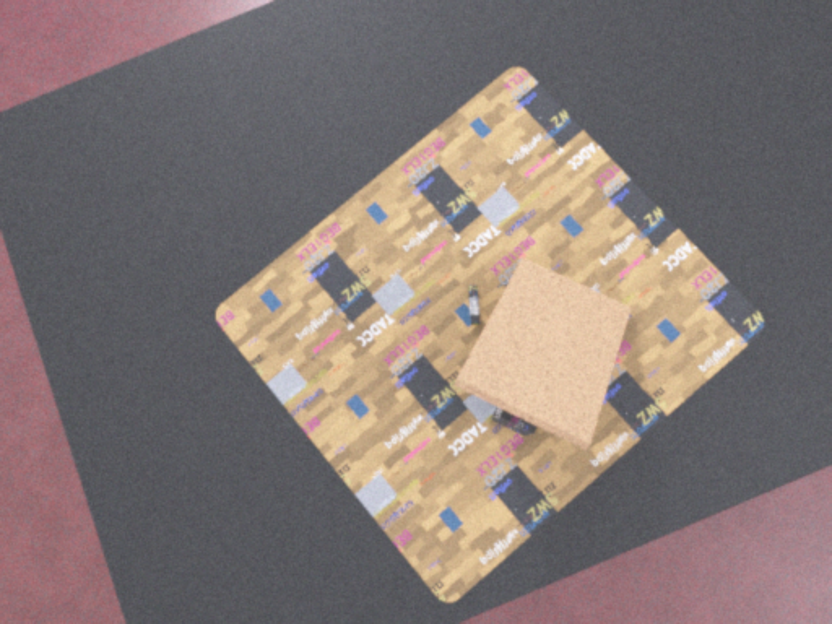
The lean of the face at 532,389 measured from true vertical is 49°.
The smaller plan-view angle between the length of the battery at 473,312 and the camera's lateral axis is 86°.
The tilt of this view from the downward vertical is 11°.
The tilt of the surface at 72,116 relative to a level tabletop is 0°.
